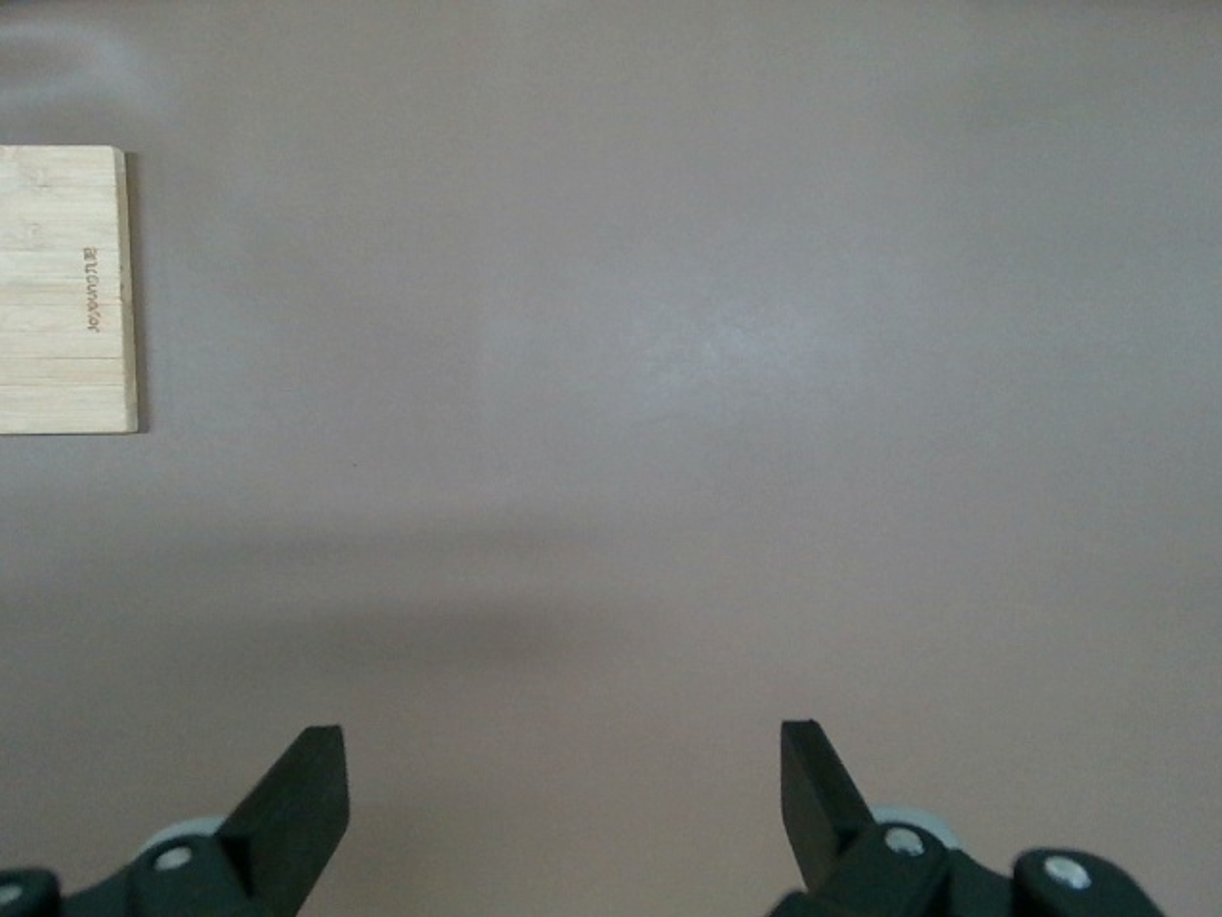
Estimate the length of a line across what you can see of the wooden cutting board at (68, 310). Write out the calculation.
Real size ≈ 23.6 cm
Opposite edges: (68, 148), (68, 432)
Apparent size = 432 - 148 = 284 px
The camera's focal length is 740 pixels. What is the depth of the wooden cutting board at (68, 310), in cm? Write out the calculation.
Distance = focal length * real size / apparent size = 740 * 23.6 / 284 = 61.5 cm
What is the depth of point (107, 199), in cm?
61.2
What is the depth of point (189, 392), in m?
0.64
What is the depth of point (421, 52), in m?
0.62
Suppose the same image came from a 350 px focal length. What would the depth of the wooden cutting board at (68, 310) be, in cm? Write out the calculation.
Distance = focal length * real size / apparent size = 350 * 23.6 / 284 = 29.1 cm
